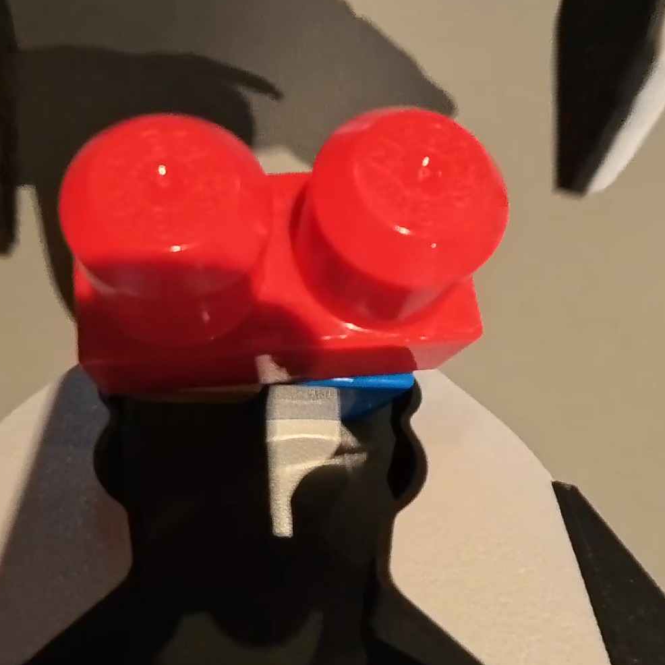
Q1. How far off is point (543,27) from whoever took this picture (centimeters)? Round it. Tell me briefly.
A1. Point (543,27) lies at roughly 21 centimeters from the camera.

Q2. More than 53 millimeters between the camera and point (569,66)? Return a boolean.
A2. true

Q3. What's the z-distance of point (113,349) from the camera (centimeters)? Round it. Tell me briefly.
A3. Measured from the camera, point (113,349) is 8 centimeters away.

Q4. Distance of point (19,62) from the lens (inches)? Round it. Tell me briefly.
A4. Point (19,62) lies at roughly 7 inches from the camera.

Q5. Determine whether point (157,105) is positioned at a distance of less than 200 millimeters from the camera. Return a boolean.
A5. true

